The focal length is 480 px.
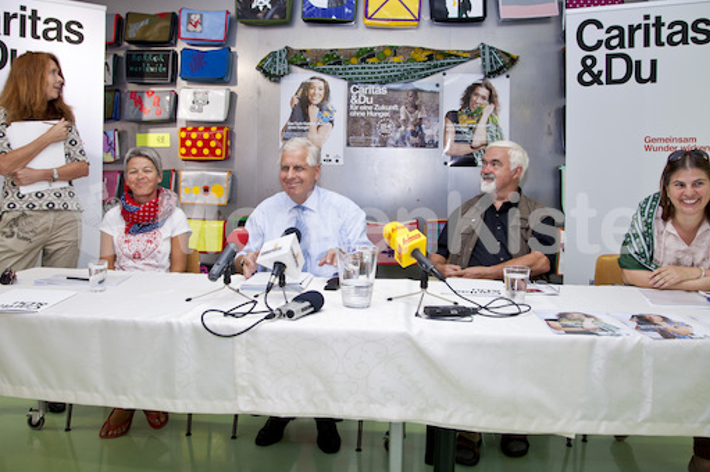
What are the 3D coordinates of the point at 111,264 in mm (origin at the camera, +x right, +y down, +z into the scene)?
(-1242, 145, 2437)

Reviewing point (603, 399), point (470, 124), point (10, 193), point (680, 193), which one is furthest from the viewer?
point (470, 124)

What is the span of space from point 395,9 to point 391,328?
9.34ft

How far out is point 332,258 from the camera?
6.65 ft

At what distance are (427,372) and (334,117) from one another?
2.64 m

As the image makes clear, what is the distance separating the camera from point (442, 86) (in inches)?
135

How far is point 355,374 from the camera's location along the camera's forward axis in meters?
1.19

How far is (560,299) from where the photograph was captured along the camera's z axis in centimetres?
159

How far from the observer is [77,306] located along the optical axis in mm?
1387

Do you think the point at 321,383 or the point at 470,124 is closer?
the point at 321,383

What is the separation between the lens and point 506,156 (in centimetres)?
266

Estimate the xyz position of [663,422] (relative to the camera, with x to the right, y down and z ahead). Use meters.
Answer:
(0.74, 0.45, 1.16)

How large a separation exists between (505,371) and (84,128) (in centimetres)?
285

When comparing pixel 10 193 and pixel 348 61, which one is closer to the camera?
pixel 10 193

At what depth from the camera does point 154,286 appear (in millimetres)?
1692

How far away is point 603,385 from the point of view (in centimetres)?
116

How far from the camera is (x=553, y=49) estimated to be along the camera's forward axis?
3365 millimetres

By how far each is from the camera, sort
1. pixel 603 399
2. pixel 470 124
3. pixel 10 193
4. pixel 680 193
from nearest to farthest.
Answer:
pixel 603 399 → pixel 680 193 → pixel 10 193 → pixel 470 124

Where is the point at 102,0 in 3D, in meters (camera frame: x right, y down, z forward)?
(-1.96, -1.82, 3.65)

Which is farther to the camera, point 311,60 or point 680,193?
point 311,60

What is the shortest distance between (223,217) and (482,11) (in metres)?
2.39

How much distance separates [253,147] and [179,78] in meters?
0.78

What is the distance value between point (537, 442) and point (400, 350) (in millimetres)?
1334
